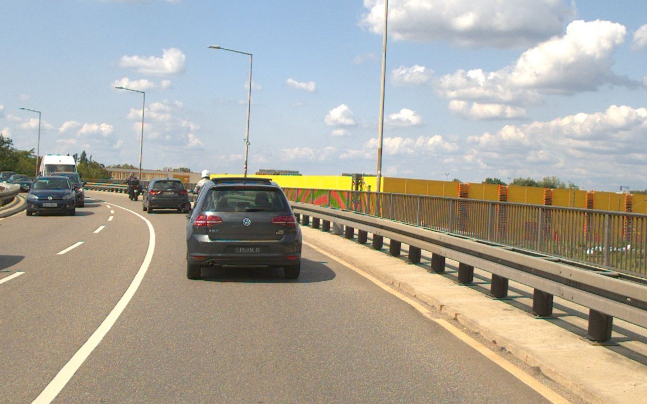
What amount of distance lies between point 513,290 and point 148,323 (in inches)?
191

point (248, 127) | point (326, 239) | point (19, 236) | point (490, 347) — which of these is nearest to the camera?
point (490, 347)

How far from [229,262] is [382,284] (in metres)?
2.23

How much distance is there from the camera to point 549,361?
667 cm

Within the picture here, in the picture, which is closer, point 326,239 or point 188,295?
point 188,295

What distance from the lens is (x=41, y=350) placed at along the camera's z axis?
23.1 feet

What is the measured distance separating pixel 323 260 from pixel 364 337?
22.6ft

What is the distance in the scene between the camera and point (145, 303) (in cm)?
960

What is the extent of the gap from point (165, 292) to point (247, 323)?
2419 millimetres

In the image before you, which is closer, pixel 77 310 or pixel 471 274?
pixel 77 310

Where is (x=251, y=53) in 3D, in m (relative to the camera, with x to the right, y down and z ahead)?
(-4.29, -8.40, 47.68)

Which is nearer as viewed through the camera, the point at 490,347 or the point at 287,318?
the point at 490,347

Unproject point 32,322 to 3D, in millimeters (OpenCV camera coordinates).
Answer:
(-3002, 1187, 8329)

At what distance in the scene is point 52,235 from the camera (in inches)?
790

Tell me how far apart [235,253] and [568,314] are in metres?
4.54

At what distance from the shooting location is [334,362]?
6.93m

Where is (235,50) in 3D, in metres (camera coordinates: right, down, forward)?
(-5.18, -8.47, 47.17)

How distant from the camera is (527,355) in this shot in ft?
23.2

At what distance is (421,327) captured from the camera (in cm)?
833

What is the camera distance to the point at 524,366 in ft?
22.1

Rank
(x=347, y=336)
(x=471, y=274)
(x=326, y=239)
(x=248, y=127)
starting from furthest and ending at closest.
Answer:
(x=248, y=127), (x=326, y=239), (x=471, y=274), (x=347, y=336)

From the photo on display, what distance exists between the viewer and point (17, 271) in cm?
1259

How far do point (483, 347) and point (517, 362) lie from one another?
2.02 ft
